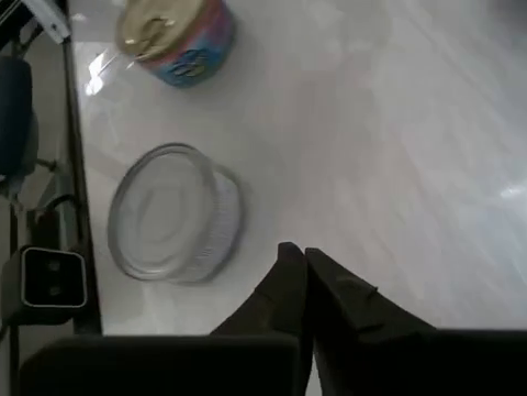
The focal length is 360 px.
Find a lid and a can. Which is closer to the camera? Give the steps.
Lid: pixel (161, 210), depth ≈ 21.0 cm
Can: pixel (174, 32), depth ≈ 24.7 cm
Comparison: 21.0 < 24.7
Closer: lid
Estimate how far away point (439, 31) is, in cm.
19.7
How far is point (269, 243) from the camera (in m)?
0.210
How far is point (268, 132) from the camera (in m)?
0.234
